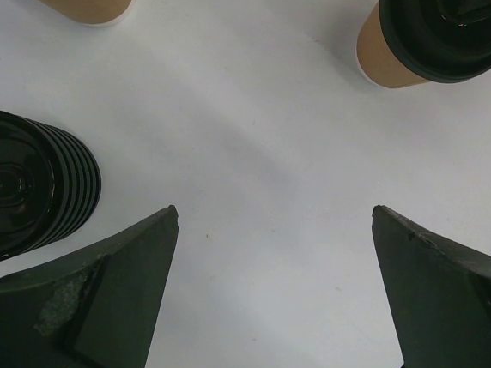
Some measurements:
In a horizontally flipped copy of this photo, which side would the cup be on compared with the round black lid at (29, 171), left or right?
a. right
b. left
b.
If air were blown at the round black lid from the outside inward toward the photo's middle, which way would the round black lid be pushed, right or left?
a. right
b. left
a.
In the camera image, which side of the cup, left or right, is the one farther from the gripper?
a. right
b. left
a.
